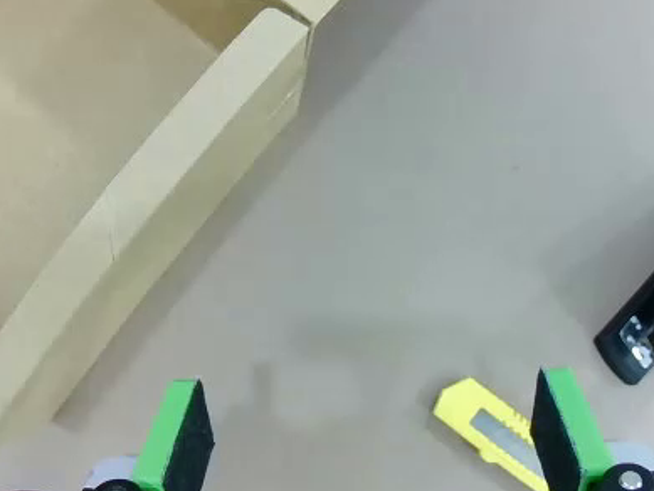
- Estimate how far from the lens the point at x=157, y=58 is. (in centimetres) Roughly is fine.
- 27 centimetres
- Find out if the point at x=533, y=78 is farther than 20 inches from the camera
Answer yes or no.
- No
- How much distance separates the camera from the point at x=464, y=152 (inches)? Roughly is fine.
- 11 inches
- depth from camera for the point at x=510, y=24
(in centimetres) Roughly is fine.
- 29 centimetres
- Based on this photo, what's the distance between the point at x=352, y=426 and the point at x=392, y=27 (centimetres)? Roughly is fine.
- 19 centimetres
